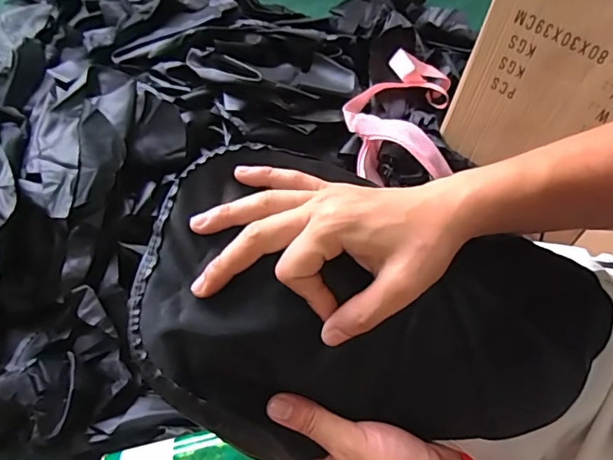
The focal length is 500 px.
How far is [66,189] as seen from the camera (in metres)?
0.774

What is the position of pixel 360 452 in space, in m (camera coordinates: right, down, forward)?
(0.035, 0.145, 0.324)

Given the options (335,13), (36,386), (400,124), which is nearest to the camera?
(36,386)

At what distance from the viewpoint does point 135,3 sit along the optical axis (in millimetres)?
1028

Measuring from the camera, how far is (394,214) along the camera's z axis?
1.002ft

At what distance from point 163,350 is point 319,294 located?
0.338 ft

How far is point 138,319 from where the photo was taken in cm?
32.4

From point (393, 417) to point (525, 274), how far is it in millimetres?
146

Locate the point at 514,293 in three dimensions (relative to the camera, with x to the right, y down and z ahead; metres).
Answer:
(0.151, 0.046, 0.357)

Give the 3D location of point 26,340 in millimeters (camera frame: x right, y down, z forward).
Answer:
(-425, 168, 785)

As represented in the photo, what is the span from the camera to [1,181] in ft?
2.568

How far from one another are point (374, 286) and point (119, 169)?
61.2 centimetres

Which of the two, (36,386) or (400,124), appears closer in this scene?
(36,386)

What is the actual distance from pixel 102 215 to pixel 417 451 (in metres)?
0.625

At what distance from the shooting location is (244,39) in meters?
0.860

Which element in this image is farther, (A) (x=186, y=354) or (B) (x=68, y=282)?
(B) (x=68, y=282)

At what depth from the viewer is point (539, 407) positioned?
35.1 centimetres

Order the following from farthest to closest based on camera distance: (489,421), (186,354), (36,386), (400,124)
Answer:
(400,124), (36,386), (489,421), (186,354)

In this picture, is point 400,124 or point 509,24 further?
point 400,124

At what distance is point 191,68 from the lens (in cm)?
84.8

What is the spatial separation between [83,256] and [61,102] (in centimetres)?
25.3

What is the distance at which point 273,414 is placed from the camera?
1.119ft

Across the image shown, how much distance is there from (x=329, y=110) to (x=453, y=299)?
0.571 metres
